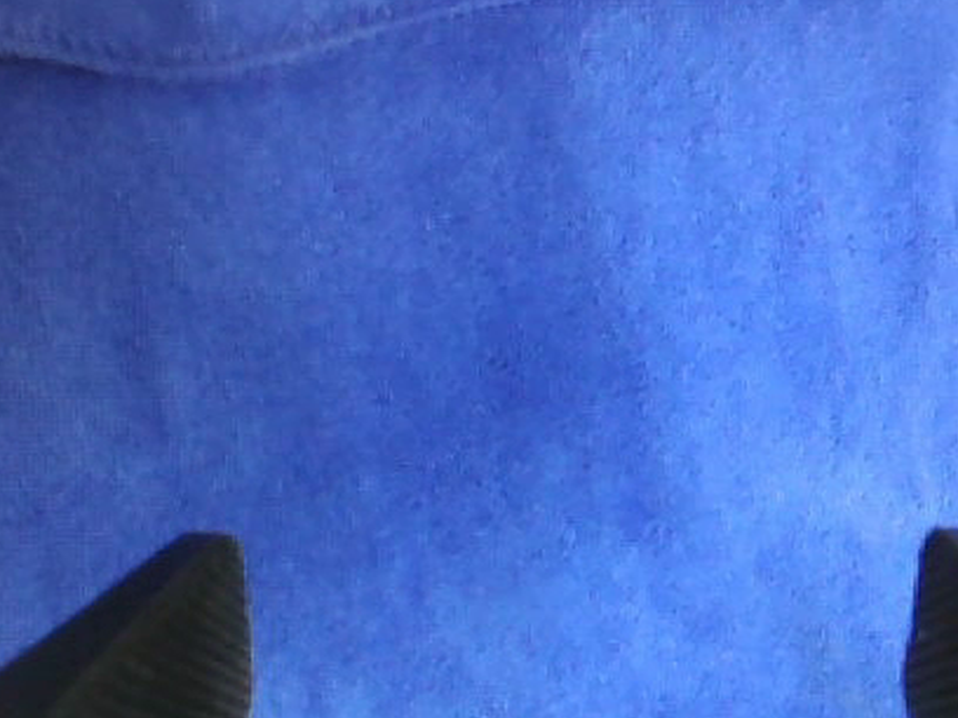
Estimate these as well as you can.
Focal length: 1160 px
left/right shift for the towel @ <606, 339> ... Right: 6 mm.
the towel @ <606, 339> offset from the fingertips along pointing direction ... 78 mm.
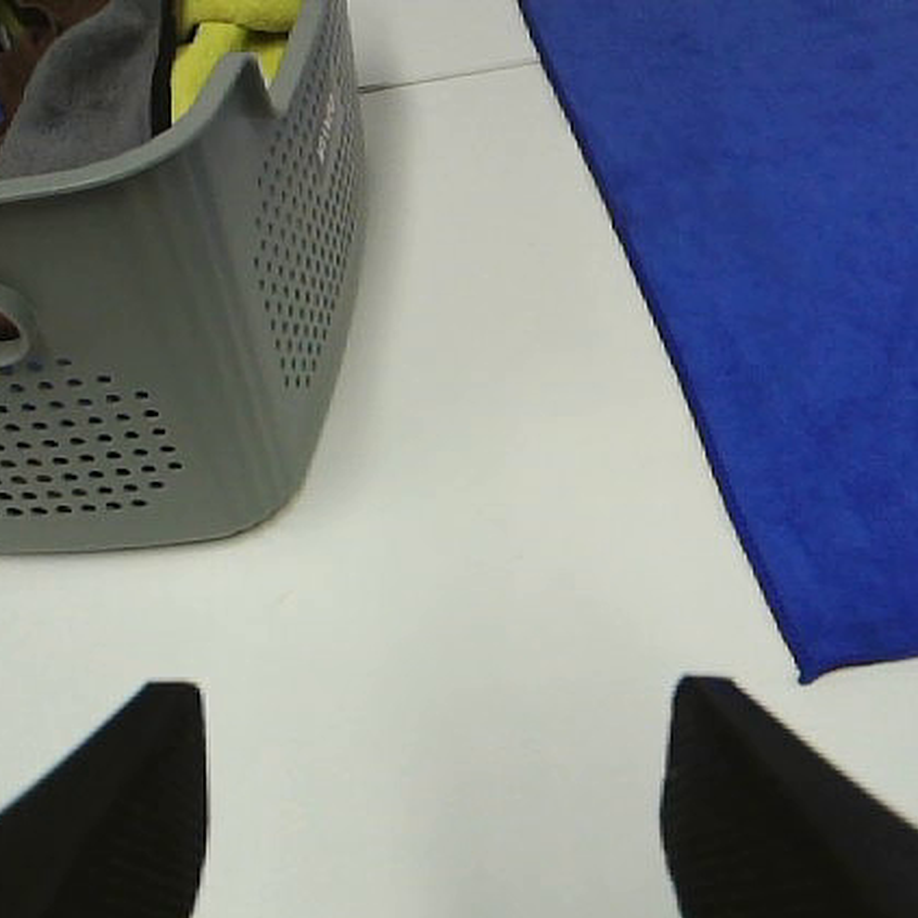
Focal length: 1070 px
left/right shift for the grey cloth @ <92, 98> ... Left: 145 mm.
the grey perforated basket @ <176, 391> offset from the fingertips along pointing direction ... 270 mm.
